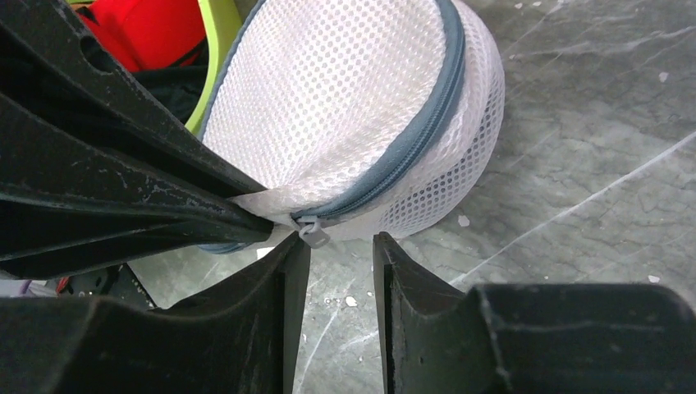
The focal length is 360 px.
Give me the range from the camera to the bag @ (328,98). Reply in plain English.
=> Roughly 0.159 metres.
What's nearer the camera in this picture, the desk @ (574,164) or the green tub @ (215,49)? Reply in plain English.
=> The closer one is the desk.
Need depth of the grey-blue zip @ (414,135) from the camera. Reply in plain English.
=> 0.114 metres or so.
